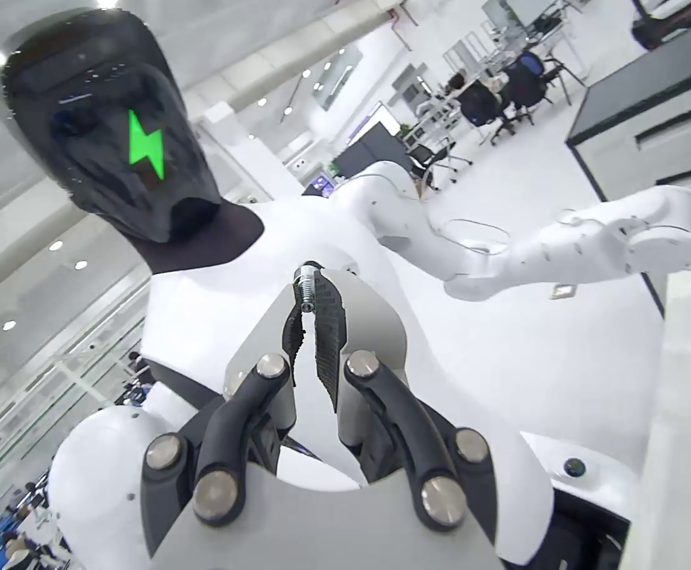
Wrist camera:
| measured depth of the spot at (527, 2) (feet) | 13.7 |
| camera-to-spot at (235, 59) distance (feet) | 16.7 |
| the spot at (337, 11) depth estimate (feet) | 19.3 |
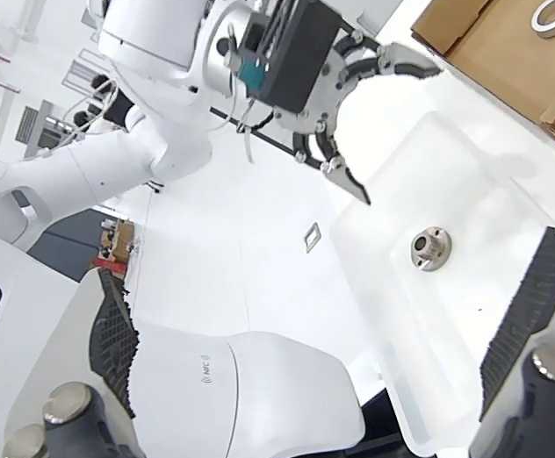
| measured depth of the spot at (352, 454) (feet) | 1.8 |
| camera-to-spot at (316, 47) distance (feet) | 0.8 |
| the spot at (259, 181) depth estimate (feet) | 10.0 |
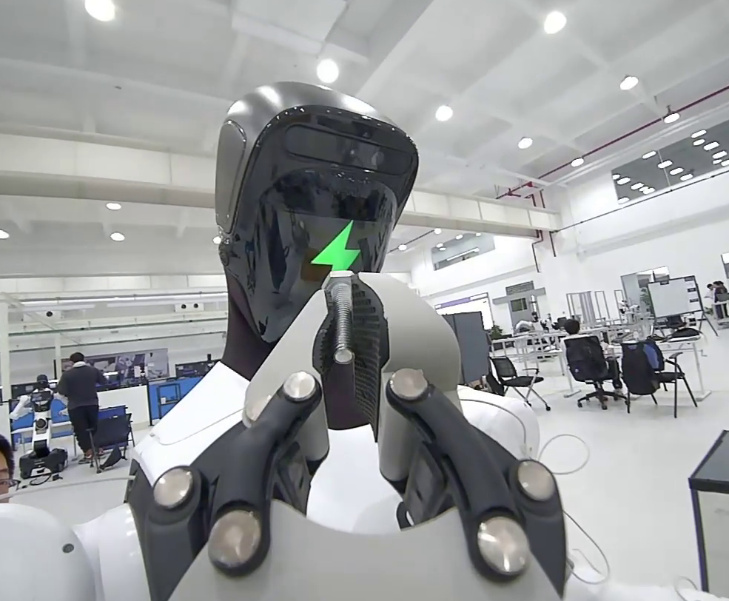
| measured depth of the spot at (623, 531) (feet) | 6.0 |
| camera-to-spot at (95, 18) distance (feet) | 9.9 |
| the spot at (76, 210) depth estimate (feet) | 16.0 |
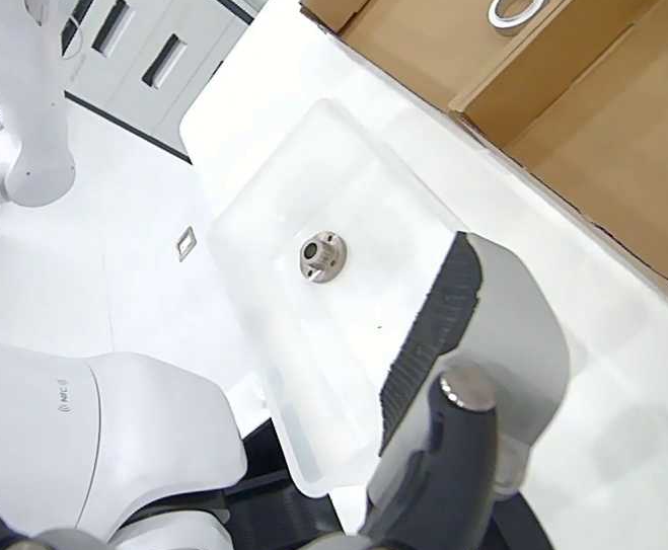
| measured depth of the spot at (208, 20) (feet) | 3.2 |
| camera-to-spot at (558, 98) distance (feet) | 1.4 |
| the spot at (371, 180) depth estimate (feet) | 1.7 |
